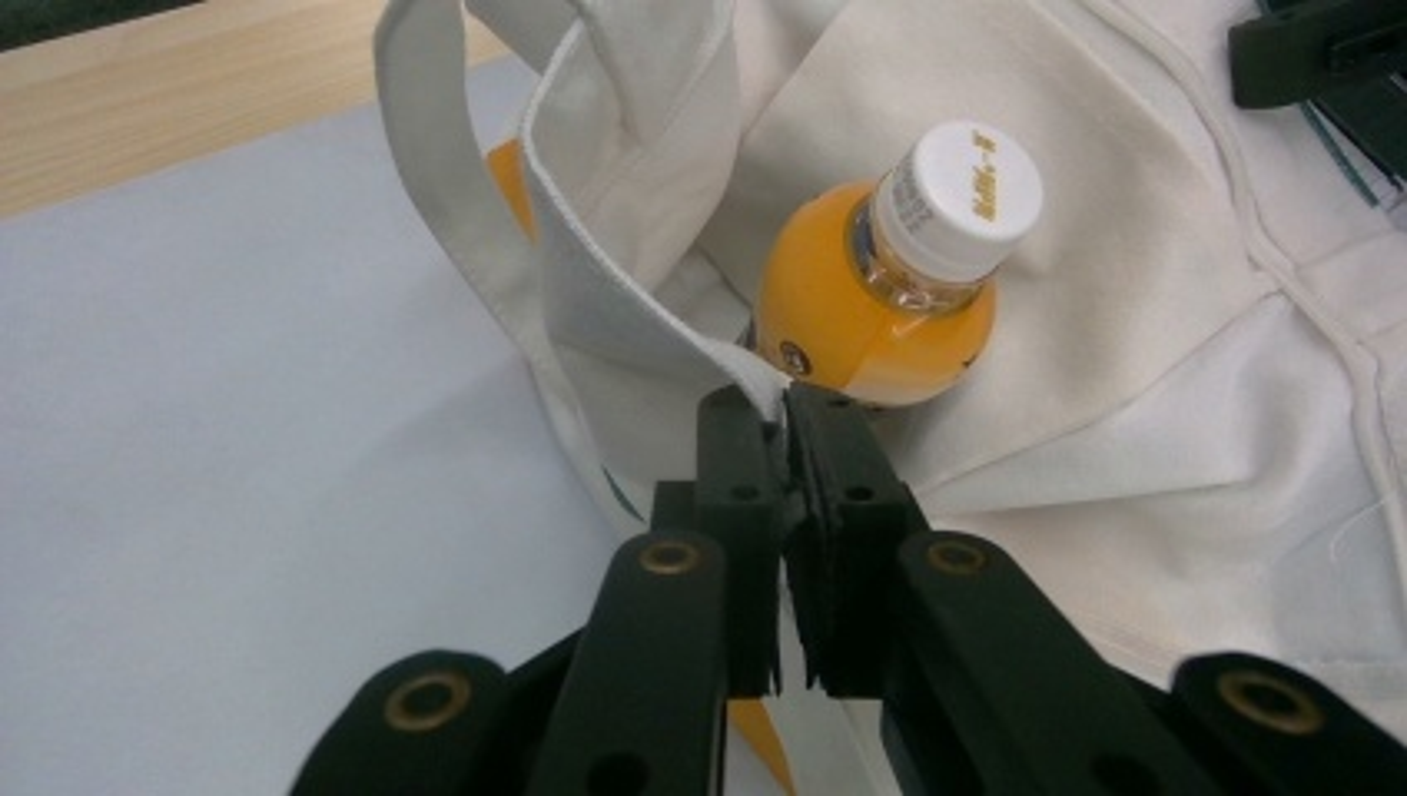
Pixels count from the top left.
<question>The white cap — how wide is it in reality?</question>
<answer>1.3 inches</answer>
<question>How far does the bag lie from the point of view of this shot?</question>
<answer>8.4 inches</answer>
